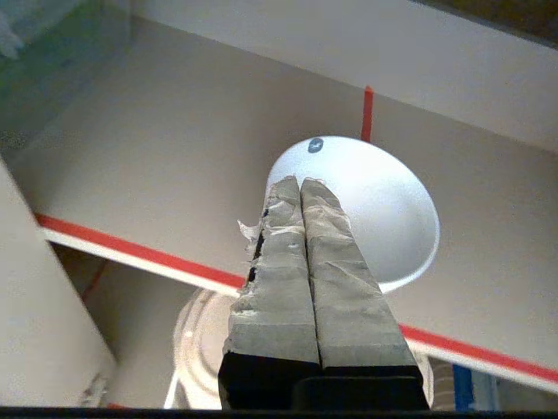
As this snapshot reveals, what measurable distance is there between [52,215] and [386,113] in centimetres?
33.8

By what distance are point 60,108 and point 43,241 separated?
0.389 ft

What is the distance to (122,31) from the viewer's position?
37.1 centimetres

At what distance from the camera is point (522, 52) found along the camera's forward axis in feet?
1.225

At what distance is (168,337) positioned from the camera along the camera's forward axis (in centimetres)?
61.3

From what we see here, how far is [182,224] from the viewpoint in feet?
0.907

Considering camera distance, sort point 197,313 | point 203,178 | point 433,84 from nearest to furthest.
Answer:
1. point 203,178
2. point 197,313
3. point 433,84

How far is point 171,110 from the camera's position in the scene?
1.101 ft

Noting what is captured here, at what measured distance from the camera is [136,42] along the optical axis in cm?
37.7

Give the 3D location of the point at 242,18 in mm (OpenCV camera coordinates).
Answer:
(-40, -204, 401)

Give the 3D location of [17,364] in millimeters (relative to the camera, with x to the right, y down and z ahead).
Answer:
(-196, 116, 270)

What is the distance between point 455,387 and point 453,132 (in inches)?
13.10

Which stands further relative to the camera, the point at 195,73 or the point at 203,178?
the point at 195,73

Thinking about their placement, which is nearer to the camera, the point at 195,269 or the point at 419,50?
the point at 195,269

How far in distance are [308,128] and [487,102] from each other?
210mm

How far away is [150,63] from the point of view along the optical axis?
1.194ft

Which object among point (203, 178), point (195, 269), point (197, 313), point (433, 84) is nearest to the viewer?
point (195, 269)

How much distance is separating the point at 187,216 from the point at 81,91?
0.156 m

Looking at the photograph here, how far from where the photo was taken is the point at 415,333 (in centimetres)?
27.9

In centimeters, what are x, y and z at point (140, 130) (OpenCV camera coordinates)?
(-11.8, -6.7, 31.5)

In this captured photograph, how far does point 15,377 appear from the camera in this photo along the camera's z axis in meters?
0.275

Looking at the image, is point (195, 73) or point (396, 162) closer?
point (396, 162)

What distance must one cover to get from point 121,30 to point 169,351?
46.7 cm
